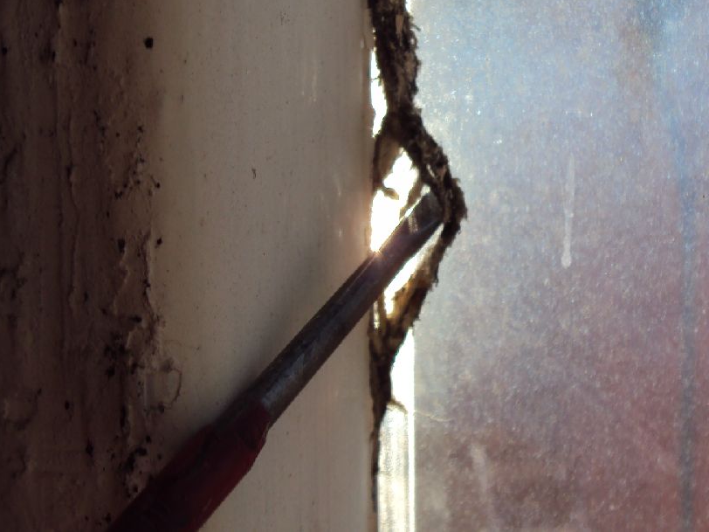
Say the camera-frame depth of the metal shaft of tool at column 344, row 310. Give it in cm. 33.8
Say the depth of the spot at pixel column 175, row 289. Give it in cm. 28.1
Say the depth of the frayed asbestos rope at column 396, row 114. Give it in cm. 40.8
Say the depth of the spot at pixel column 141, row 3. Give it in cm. 27.0
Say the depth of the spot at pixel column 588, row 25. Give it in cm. 46.0
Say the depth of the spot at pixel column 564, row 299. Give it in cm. 47.1
